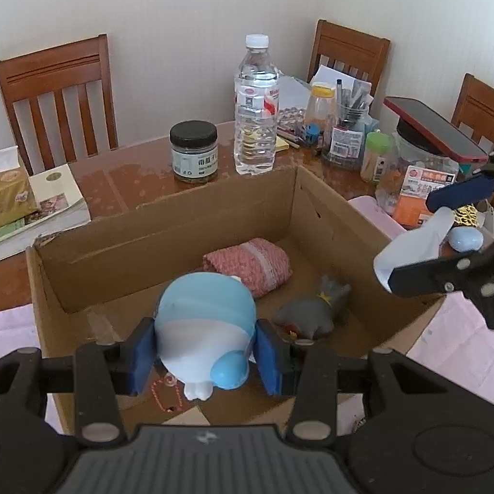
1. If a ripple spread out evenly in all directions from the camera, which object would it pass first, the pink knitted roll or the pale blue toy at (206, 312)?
the pale blue toy
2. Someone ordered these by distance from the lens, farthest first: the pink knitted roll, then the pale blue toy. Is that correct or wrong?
correct
